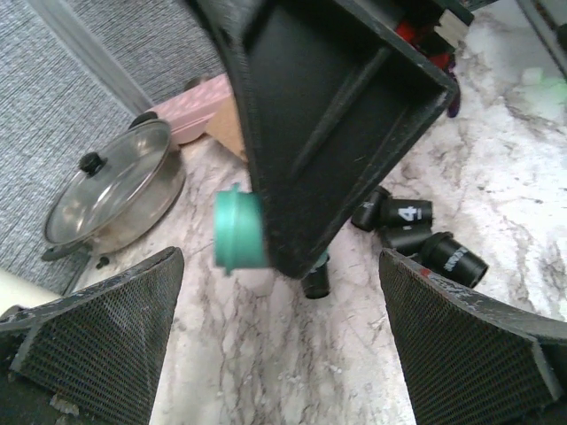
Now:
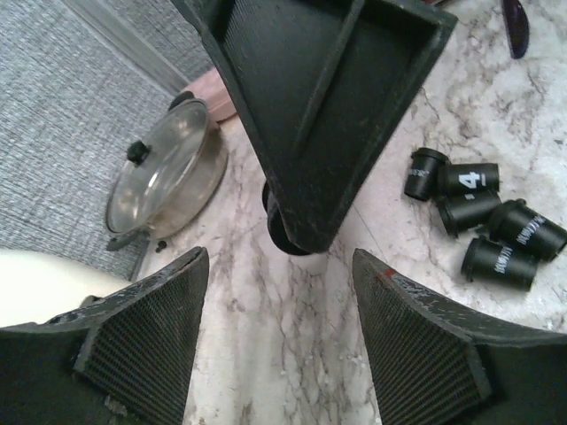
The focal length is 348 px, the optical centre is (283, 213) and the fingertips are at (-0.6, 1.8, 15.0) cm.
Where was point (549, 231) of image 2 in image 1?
[471, 261]
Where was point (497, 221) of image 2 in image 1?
[428, 250]
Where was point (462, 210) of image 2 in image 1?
[399, 239]
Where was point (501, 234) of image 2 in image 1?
[432, 261]
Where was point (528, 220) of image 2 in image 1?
[454, 250]
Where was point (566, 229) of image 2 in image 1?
[484, 260]
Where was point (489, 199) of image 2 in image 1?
[423, 231]
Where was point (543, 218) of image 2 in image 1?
[466, 249]
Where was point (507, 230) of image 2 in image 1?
[436, 258]
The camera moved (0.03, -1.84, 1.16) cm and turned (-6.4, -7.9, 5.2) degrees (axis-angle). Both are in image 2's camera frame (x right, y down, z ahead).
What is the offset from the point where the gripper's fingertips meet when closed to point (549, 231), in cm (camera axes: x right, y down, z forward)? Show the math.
Match in image 1: (471, 261)
Lens distortion: small
Corrected for the turn = (471, 261) rotated by (6.4, 7.9, -5.2) degrees = (539, 203)
Disparity in y = 203 - 231 = -28 px
Pixels from centre = 203 - 213 = -10 px
Depth = (focal length * move down - pixels from centre * move ahead) / disparity = (348 * (-1.84) - (-10) * 1.16) / (-28) = (-640.32 - (-11.6)) / (-28) = -628.72 / (-28) = 22.5 cm
Right of the camera ~ 17.5 cm
Down from the camera ~ 1.2 cm
From the fingertips = (right, down, depth) - fingertips = (17.5, 1.2, 22.5) - (-0.6, 1.8, 15.0) = (18.1, -0.6, 7.5) cm
Between the fingers? no
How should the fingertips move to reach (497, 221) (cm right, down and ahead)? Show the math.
Match in image 1: (428, 250)
Lens distortion: small
Corrected for the turn = (428, 250) rotated by (6.4, 7.9, -5.2) degrees = (489, 196)
Disparity in y = 196 - 221 = -25 px
Pixels from centre = 196 - 213 = -17 px
Depth = (focal length * move down - pixels from centre * move ahead) / disparity = (348 * (-1.84) - (-17) * 1.16) / (-25) = (-640.32 - (-19.72)) / (-25) = -620.6 / (-25) = 24.8 cm
Right of the camera ~ 15.4 cm
Down from the camera ~ 0.6 cm
From the fingertips = (right, down, depth) - fingertips = (15.4, 0.6, 24.8) - (-0.6, 1.8, 15.0) = (16.0, -1.2, 9.8) cm
Between the fingers? no
